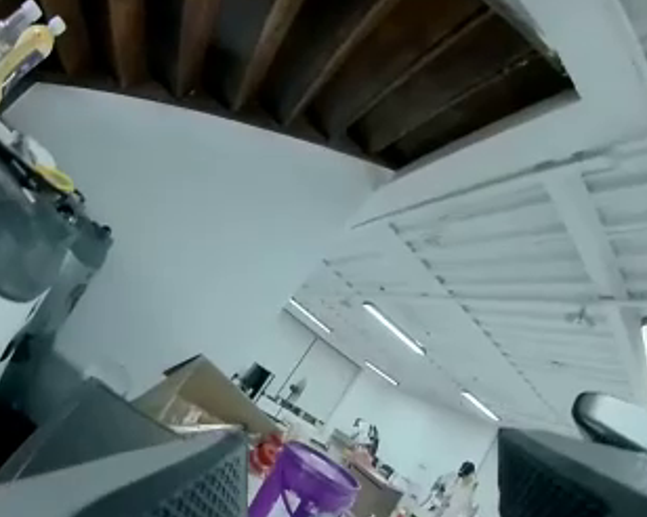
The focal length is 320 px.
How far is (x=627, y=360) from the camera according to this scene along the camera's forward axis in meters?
1.66

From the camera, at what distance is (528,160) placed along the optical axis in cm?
123.1

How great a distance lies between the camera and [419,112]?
1.47 metres

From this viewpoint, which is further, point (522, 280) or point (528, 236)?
point (522, 280)

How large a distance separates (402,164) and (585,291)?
1650 mm

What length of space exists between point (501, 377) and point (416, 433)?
3.57 meters

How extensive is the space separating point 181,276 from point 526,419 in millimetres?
6336

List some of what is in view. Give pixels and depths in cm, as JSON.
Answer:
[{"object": "purple cup", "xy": [299, 497], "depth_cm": 45.1}]

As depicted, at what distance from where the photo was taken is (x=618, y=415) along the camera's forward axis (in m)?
0.14

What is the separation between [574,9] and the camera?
672 mm

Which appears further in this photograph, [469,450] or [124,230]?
[469,450]

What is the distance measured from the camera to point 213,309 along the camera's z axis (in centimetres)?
162.0

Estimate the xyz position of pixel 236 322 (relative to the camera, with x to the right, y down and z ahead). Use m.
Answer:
(-0.466, 0.334, 1.674)

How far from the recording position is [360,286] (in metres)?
4.58

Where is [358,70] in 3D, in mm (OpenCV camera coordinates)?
(129, -840, 1312)

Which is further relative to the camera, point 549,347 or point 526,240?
point 549,347

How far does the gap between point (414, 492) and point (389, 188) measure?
6.83m

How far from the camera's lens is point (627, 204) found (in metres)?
1.21
